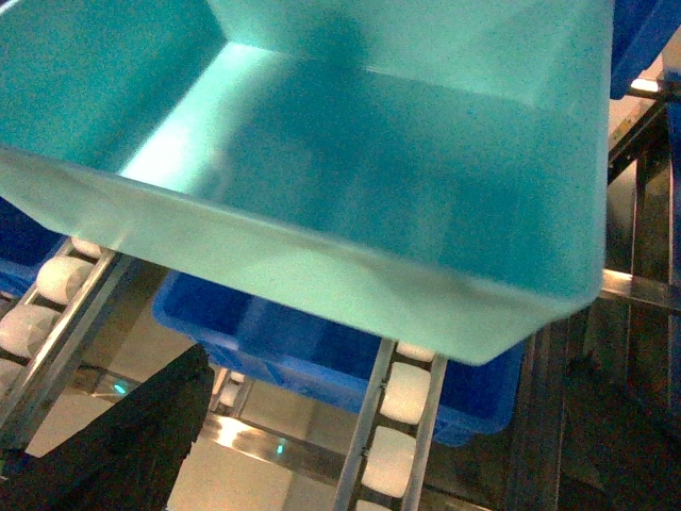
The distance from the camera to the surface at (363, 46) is 34.2 cm.
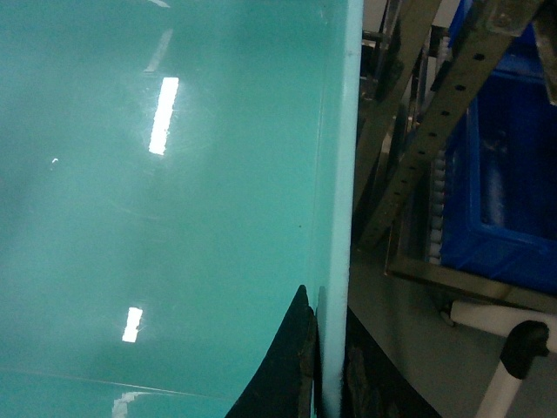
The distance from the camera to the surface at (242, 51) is 19.5 cm.
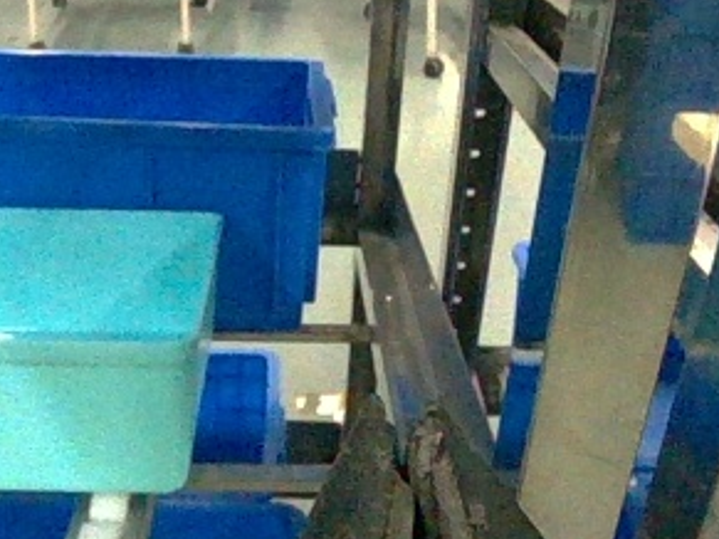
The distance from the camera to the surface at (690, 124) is 26.9 cm.
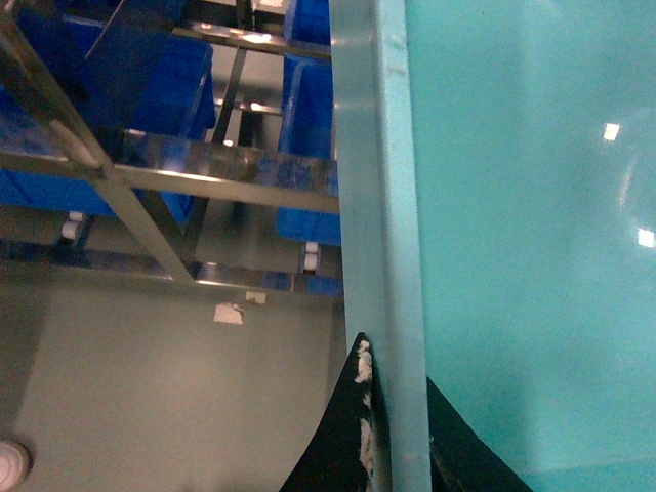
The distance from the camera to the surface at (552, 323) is 16.6 cm.
